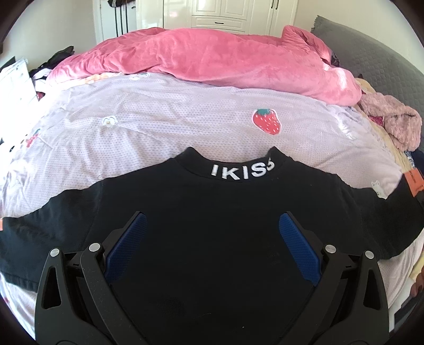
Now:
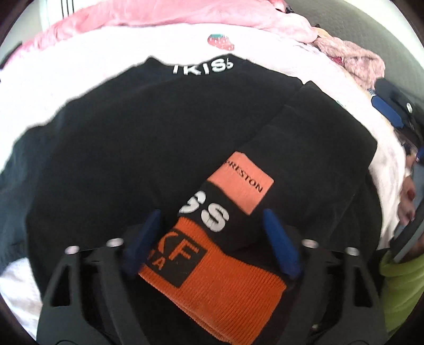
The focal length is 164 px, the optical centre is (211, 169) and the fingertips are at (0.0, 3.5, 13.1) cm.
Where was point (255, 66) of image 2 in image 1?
[296, 165]
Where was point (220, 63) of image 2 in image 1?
[261, 168]
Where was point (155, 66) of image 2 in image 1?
[194, 162]
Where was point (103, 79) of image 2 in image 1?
[140, 161]
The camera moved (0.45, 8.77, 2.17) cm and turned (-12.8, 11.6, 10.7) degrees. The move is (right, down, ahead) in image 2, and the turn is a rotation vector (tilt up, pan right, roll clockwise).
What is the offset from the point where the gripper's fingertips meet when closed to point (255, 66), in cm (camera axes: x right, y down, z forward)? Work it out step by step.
In image 1: (296, 165)
Lens distortion: too large to triangulate
Depth ≈ 21.5 cm
Right of the camera ≈ 7.0 cm
Down from the camera ≈ -16.2 cm
From the fingertips = (right, down, depth) − fingertips = (7.0, -16.2, 21.5) − (0.0, 3.5, 13.1) = (7.0, -19.7, 8.4) cm
If I closed now, would that point be between the fingertips? no
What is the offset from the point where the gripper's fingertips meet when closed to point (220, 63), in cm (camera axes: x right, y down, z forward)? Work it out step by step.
In image 1: (261, 168)
Lens distortion: too large to triangulate
Depth ≈ 19.4 cm
Right of the camera ≈ 1.3 cm
Down from the camera ≈ -14.7 cm
From the fingertips = (right, down, depth) − fingertips = (1.3, -14.7, 19.4) − (0.0, 3.5, 13.1) = (1.3, -18.2, 6.3) cm
If I closed now, would that point be between the fingertips? no
